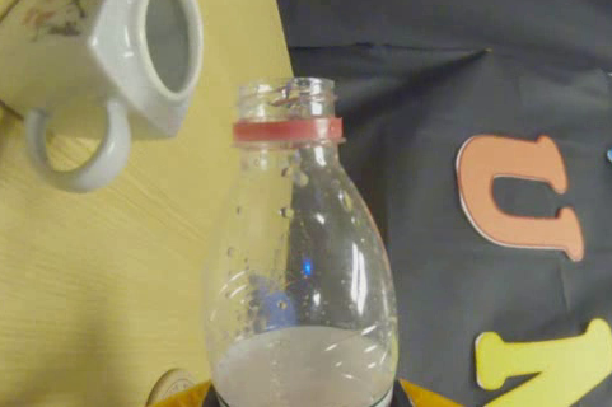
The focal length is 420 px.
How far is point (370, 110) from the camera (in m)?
0.785
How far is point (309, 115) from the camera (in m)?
0.103
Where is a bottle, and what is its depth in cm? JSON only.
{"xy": [295, 282], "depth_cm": 10.3}
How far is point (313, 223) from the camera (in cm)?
10.4
